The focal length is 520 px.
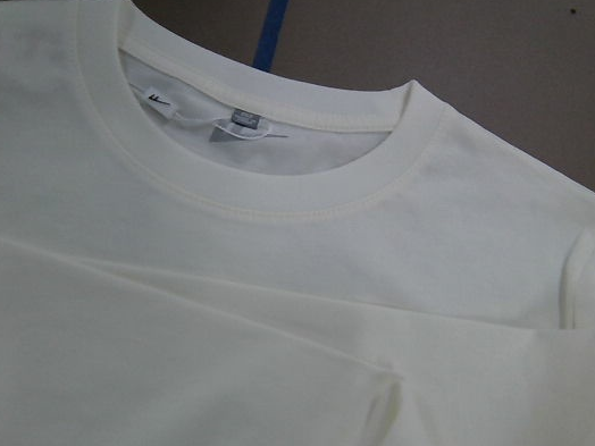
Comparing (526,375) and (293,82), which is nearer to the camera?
(526,375)

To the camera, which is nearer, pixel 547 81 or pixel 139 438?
pixel 139 438

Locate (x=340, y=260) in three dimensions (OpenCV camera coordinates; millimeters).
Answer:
(21, 18, 256)

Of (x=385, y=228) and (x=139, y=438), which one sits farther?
(x=385, y=228)

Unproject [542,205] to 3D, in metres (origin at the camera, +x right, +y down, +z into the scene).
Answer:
(0.134, -0.009, 0.284)

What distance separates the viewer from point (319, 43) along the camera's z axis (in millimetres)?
303

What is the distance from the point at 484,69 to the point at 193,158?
0.181 m

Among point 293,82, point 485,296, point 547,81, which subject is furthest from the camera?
point 547,81

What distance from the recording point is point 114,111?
10.51 inches

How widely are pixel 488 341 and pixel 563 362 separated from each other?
3.8cm

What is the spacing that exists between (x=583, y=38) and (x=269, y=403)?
299 mm

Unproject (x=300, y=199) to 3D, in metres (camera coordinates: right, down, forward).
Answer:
(0.001, -0.012, 0.265)

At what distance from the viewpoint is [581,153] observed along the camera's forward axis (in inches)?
11.90

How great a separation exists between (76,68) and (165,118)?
0.052 m

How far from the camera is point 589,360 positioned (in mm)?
241

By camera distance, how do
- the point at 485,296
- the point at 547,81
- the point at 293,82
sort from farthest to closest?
1. the point at 547,81
2. the point at 293,82
3. the point at 485,296

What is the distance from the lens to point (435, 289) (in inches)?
10.15

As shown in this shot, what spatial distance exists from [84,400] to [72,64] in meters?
0.166

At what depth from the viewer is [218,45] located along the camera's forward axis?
11.53 inches

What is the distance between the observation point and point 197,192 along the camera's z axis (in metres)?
0.258

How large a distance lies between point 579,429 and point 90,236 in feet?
0.806

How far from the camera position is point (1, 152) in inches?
9.89

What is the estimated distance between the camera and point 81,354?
0.223m
